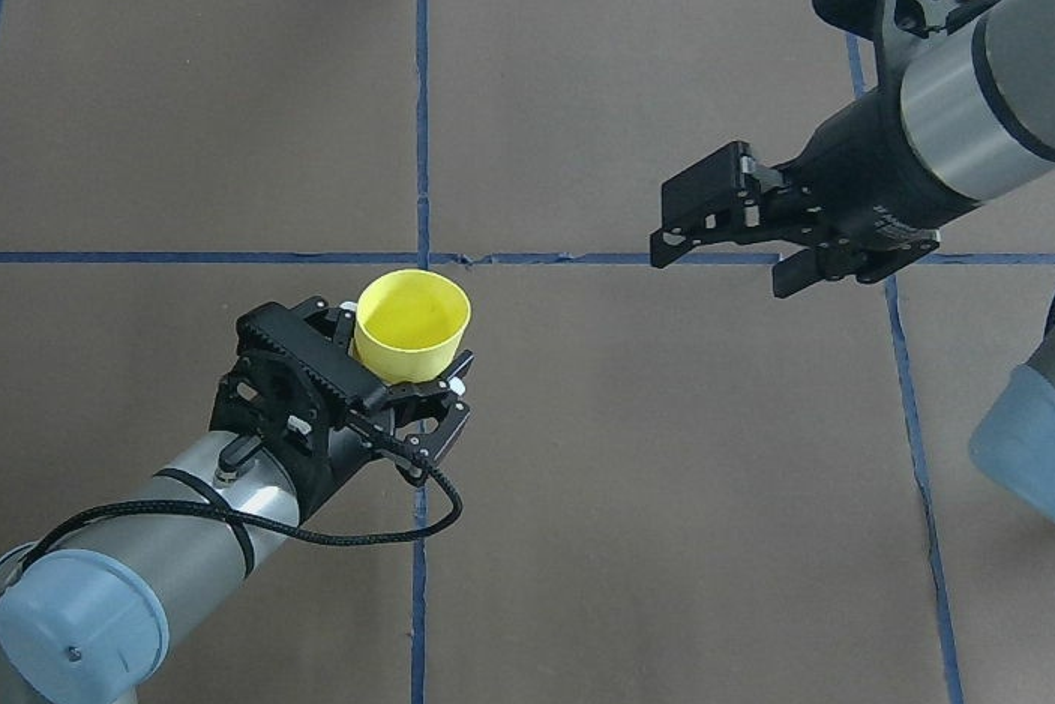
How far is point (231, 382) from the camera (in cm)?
55.6
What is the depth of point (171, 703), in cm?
76.7
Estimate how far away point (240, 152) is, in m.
0.937
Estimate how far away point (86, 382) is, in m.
0.854
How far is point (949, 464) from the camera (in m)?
0.832
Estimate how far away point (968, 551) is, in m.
0.814
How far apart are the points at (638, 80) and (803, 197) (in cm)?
47.2
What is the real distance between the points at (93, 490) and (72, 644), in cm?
35.9
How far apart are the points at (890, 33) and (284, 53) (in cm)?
61.3
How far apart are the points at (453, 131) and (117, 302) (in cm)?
33.1
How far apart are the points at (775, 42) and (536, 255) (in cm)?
31.9
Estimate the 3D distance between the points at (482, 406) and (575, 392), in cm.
7.7
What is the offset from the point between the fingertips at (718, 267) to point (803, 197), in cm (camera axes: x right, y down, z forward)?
1.6, -2.4, -10.5
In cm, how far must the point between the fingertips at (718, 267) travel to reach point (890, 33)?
17.7
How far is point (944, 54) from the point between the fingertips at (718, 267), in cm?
20.3
